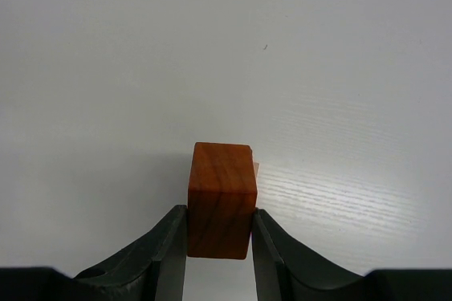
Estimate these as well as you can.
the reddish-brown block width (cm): 2.9
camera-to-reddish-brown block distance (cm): 13.8
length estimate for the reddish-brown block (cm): 5.6
